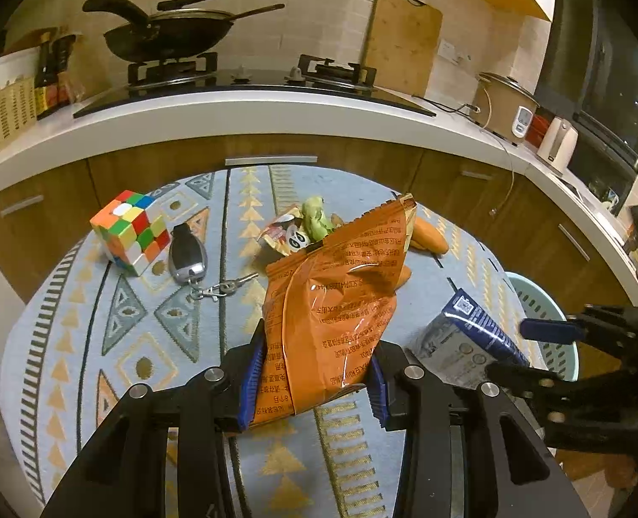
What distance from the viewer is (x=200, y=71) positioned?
1.474 feet

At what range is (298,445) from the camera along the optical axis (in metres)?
0.139

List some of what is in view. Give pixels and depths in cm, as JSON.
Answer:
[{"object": "orange wrapper", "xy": [331, 314], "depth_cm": 9.1}]

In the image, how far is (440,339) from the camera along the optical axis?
6.47 inches

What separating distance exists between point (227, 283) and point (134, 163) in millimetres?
260

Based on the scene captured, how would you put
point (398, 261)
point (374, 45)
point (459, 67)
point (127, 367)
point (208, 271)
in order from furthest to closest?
1. point (459, 67)
2. point (374, 45)
3. point (208, 271)
4. point (127, 367)
5. point (398, 261)

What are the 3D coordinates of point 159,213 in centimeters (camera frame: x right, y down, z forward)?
(-15.2, -4.4, 21.2)

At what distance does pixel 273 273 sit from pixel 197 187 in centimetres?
26.7

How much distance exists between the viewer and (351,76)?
0.521m

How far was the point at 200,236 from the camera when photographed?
0.828 ft

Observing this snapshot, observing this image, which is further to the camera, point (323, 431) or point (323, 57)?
point (323, 57)

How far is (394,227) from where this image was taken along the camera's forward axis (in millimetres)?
97

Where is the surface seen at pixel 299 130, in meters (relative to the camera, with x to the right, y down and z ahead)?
(-0.028, -0.186, 0.344)

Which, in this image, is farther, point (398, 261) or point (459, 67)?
point (459, 67)

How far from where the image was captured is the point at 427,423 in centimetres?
5.2

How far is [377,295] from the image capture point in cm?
9.7

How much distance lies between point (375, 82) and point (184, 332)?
1.013 m

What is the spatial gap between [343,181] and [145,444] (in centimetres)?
36.8
